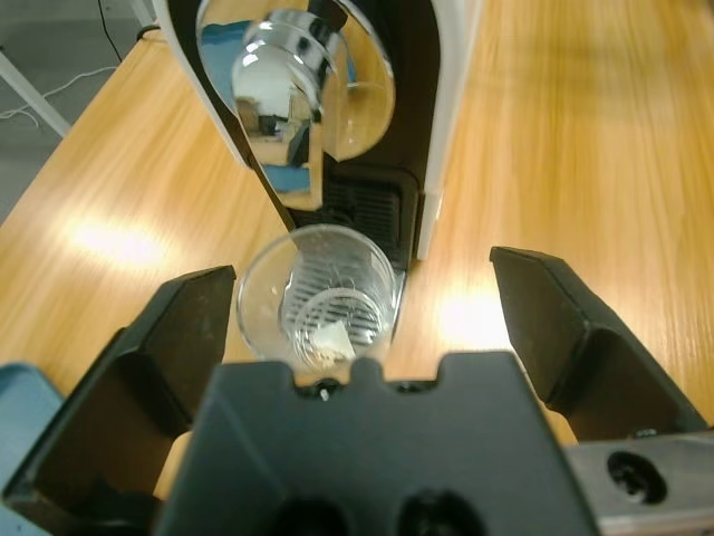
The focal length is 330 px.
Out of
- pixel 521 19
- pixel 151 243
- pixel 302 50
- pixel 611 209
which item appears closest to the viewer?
pixel 302 50

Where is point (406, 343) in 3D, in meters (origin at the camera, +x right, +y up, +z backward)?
(0.031, -0.040, -0.245)

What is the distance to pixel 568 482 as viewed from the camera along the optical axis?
42mm

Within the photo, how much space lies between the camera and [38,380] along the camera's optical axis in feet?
0.817

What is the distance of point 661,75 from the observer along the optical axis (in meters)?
0.329

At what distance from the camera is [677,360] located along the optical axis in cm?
22.4

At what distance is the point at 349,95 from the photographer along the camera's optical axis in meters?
0.108

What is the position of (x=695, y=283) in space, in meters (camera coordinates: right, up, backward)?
(0.249, 0.005, -0.244)

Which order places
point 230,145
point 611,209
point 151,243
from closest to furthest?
point 230,145, point 611,209, point 151,243

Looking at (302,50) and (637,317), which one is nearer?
(302,50)

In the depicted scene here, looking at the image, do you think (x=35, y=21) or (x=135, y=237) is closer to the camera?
(x=135, y=237)

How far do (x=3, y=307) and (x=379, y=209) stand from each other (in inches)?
13.81

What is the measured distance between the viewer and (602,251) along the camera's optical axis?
0.260 metres

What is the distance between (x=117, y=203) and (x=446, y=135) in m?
0.331

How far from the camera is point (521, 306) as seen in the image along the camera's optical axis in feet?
0.338

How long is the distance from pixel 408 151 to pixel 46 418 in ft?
1.039

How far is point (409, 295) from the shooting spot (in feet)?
0.850

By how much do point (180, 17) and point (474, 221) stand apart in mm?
235

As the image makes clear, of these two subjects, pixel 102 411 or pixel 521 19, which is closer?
pixel 102 411

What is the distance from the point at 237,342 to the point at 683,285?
34.1 cm

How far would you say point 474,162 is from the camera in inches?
11.98

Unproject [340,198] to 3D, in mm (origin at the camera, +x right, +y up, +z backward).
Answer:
(-12, 48, -174)

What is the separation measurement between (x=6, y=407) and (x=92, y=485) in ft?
0.981
